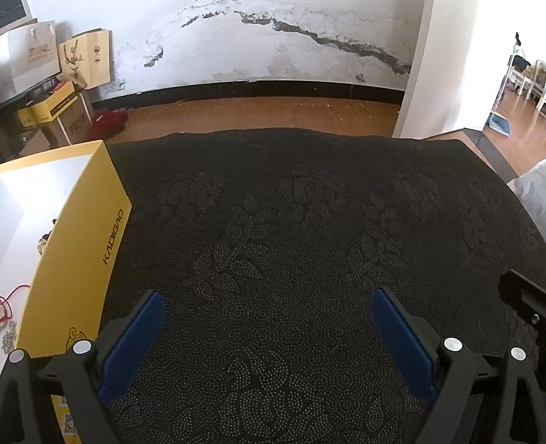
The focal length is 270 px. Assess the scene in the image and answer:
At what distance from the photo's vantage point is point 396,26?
1.11 meters

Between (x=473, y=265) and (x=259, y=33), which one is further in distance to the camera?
(x=259, y=33)

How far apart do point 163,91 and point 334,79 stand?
103.8 cm

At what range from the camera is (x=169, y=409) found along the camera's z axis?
6.91 inches

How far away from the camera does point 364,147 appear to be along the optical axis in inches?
16.22

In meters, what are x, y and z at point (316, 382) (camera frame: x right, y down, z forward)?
(0.039, 0.140, 0.199)

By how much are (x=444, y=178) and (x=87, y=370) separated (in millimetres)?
483

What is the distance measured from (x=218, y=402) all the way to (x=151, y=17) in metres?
1.62

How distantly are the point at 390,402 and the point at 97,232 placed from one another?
32.8cm

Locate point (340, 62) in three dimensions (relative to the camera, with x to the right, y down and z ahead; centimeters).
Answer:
(40.5, -92.7, 131.6)

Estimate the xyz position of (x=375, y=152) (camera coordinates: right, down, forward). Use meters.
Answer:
(0.170, -0.113, 0.405)

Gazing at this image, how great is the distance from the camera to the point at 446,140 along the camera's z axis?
1.503ft

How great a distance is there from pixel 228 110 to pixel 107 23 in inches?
37.14

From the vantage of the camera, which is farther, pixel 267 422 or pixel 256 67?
pixel 256 67

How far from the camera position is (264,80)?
4.564 ft

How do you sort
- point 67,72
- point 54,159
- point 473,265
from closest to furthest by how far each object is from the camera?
point 54,159, point 473,265, point 67,72

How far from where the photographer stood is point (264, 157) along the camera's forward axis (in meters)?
0.39

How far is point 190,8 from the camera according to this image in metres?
1.01

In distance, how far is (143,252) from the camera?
0.28 metres

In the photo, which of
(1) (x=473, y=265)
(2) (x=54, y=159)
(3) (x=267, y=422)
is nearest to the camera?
(3) (x=267, y=422)

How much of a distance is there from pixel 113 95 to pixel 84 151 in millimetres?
1545

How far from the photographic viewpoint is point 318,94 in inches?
57.77

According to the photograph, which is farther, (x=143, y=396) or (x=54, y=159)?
(x=54, y=159)
